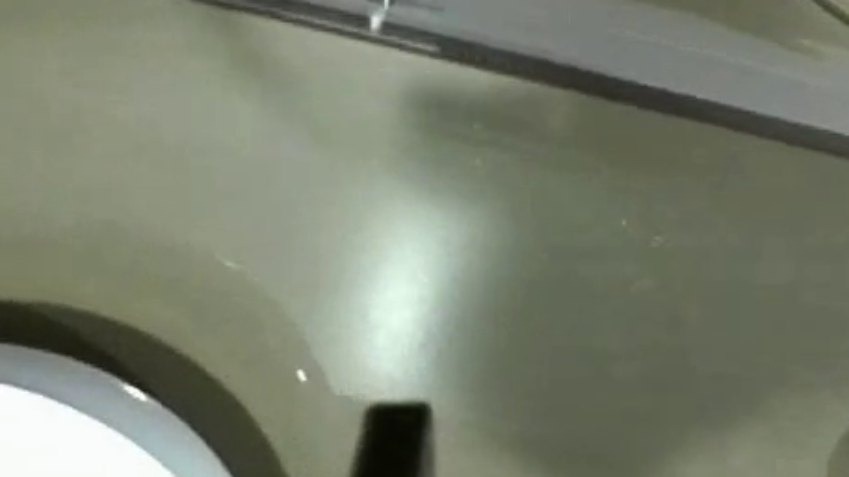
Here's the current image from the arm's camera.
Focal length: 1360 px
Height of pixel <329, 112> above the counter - 0.000 m
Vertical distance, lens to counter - 0.382 m
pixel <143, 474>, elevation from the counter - 0.069 m
